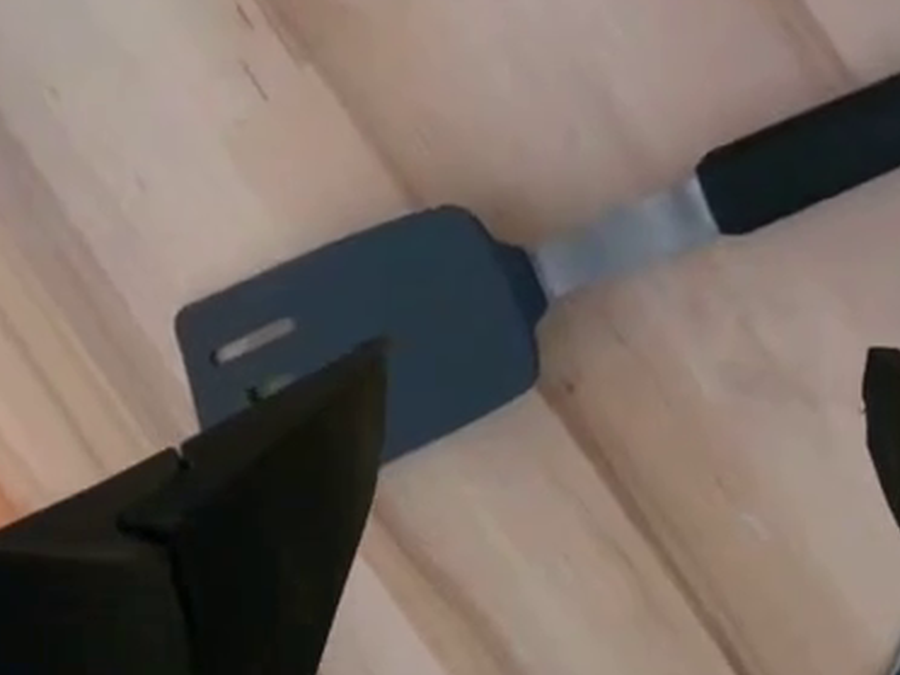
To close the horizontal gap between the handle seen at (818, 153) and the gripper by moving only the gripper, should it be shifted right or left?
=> right
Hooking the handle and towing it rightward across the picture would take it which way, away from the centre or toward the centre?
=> away from the centre
